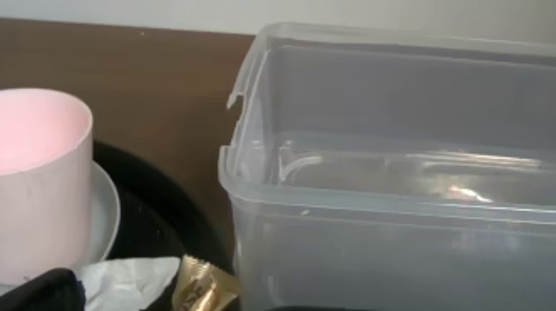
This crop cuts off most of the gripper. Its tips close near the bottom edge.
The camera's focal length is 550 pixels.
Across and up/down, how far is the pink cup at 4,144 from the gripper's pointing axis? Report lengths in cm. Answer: Left 18.4 centimetres, down 7.3 centimetres.
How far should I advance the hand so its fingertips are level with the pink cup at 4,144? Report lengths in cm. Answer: 18.5 centimetres.
